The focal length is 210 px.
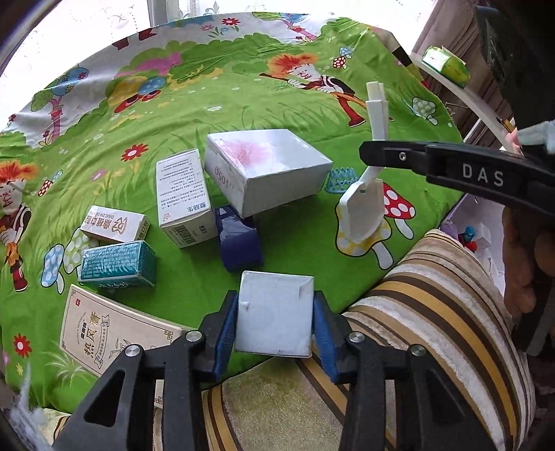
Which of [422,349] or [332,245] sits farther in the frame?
[332,245]

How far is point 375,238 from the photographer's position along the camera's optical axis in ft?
0.60

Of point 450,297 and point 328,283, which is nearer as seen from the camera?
point 450,297

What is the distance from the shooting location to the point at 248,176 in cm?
12.5

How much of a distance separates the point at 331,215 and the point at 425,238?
0.333ft

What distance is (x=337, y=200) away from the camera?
0.646ft

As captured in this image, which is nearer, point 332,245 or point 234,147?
point 234,147

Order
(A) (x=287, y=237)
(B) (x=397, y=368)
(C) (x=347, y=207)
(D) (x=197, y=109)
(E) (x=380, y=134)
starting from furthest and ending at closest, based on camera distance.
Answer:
(D) (x=197, y=109)
(A) (x=287, y=237)
(C) (x=347, y=207)
(E) (x=380, y=134)
(B) (x=397, y=368)

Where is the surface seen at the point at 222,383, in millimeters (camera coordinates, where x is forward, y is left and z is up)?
(124, 37, -102)

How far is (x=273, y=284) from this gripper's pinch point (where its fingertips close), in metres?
0.02

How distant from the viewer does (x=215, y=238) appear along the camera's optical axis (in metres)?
0.17

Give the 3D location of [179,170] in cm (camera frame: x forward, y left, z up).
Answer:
(15.1, 7.4, 5.5)

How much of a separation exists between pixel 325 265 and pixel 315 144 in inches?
5.71

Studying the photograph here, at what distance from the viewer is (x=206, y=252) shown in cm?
16.7

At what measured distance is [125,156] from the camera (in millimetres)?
211

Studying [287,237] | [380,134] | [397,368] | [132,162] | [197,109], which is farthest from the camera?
[197,109]

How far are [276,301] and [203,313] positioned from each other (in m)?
0.07

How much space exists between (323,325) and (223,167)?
120 millimetres

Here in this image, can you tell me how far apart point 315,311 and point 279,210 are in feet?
0.35

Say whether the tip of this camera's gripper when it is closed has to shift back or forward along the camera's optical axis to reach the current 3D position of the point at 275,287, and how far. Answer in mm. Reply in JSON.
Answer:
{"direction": "back", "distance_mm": 19}

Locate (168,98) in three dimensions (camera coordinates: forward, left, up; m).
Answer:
(0.274, 0.181, 0.242)

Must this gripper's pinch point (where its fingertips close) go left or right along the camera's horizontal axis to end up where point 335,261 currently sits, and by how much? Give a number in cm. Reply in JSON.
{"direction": "right", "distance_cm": 5.2}

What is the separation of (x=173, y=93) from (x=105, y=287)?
333 mm

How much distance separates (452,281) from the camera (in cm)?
11.3

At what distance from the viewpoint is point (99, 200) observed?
0.18 metres

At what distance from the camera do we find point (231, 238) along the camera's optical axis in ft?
0.48

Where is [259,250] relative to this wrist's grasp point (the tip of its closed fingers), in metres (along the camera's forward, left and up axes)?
(0.016, 0.009, 0.027)
